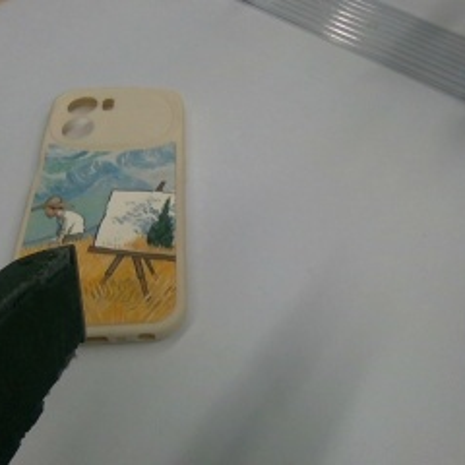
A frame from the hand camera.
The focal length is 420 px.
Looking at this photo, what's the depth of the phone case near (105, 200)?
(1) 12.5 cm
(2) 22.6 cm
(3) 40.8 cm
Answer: (2)
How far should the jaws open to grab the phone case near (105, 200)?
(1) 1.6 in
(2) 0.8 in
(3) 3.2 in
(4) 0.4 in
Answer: (3)
